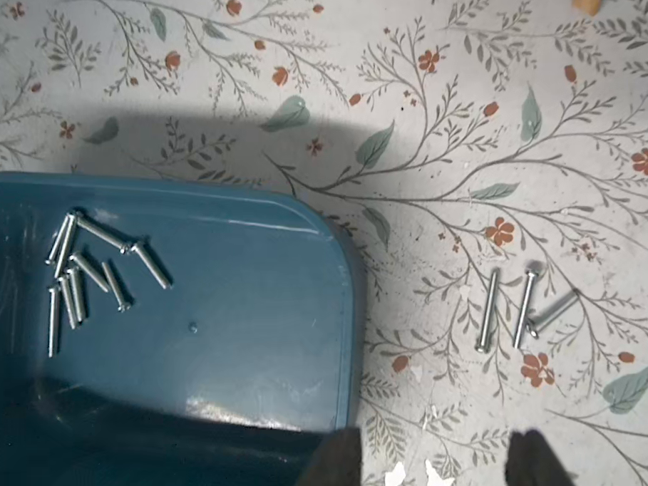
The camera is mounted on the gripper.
If I'm looking through this camera, how far away is the box located at (85, 273)?
I'd estimate 14.5 inches.

Give the depth of pixel (183, 332) relative to the camera.
I'd say 13.6 inches.

Is pixel (46, 459) at a shallower depth than pixel (546, 249)? Answer yes or no.
No

What is the true 3D distance from the box located at (85, 273) to pixel (26, 328)?
1.9 inches

Pick the farther one: pixel (26, 328) or pixel (399, 65).
Farther: pixel (26, 328)

Order pixel (184, 229) and pixel (351, 279) by distance to the camera: which is closest?
Pixel (351, 279) is nearer.

Estimate the real-world distance between pixel (46, 459) and pixel (546, 249).
About 12.6 inches, straight-line.

Pixel (183, 332) to pixel (351, 279), how far?
Straight line: 5.9 inches.

